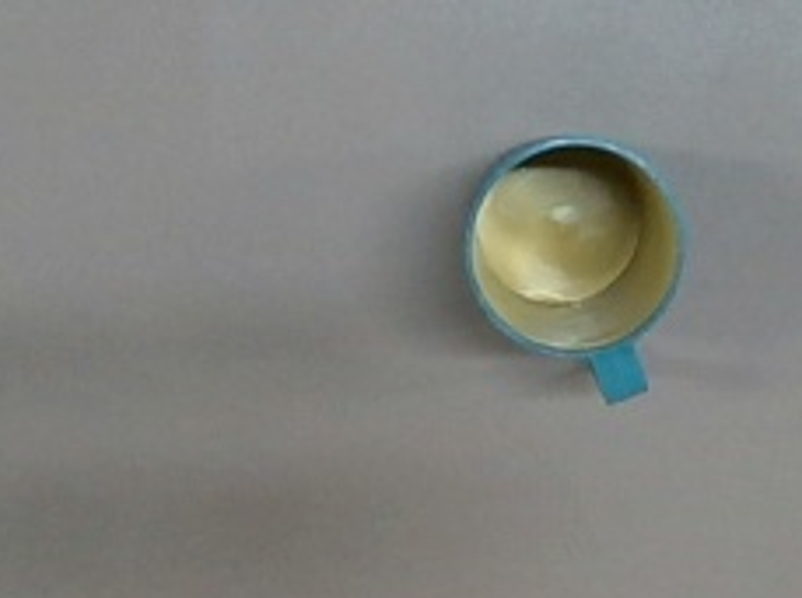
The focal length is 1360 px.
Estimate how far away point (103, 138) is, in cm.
58.8
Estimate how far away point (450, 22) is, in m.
0.585
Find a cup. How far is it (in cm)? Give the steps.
Pixel: (572, 222)
Edge pixels: (543, 350), (605, 143)
Apparent span = sqrt((605 - 543)**2 + (350 - 143)**2) = 216 px
Physical span ~ 9.3 cm
Depth = focal length * physical span / apparent span = 1360 * 9.3 / 216 = 58.6 cm
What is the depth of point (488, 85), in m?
0.588
